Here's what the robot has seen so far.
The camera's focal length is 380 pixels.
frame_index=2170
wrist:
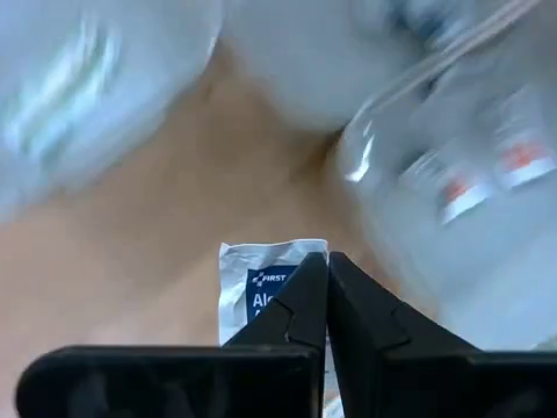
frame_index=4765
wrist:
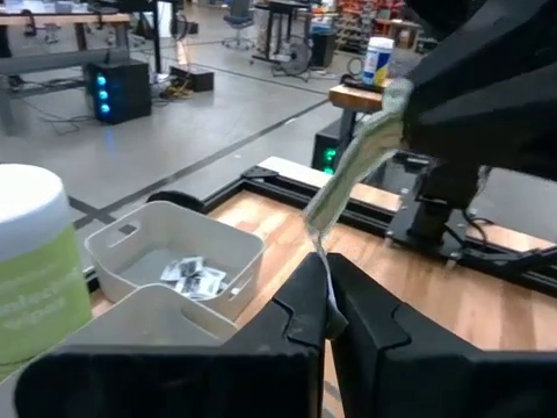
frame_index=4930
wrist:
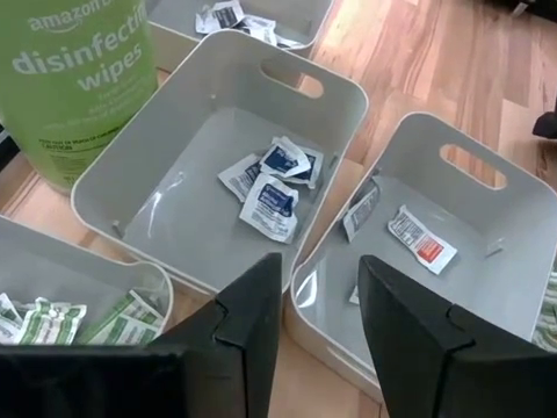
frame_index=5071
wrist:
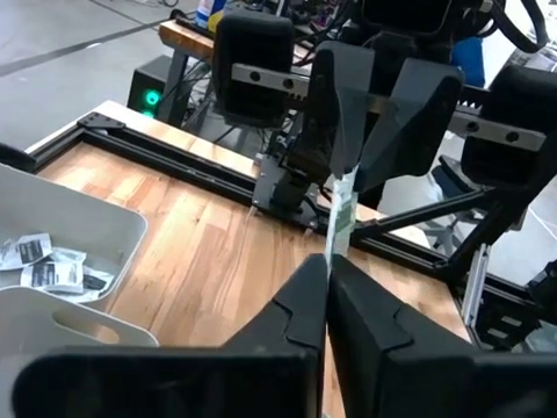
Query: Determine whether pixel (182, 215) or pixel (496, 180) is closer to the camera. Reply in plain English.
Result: That's pixel (496, 180).
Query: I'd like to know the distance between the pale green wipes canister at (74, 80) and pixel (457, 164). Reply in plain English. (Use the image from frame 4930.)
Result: Somewhere around 34.2 cm.
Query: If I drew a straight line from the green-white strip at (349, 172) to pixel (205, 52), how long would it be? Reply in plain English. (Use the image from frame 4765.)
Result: Looks like 616.2 cm.
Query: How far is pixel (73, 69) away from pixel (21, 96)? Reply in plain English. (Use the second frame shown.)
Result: Roughly 62.5 cm.
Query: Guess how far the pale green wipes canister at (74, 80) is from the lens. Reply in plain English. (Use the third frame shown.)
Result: About 20.2 cm from the camera.
